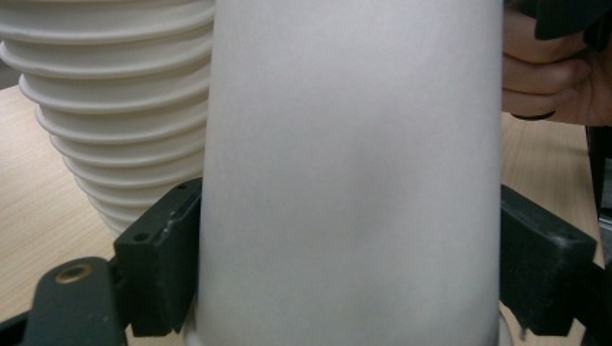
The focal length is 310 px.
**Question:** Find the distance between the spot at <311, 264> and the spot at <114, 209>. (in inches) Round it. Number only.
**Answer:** 5

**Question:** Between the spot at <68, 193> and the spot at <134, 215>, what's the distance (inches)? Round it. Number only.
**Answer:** 5

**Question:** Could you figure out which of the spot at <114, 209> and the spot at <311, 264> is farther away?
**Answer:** spot at <114, 209>

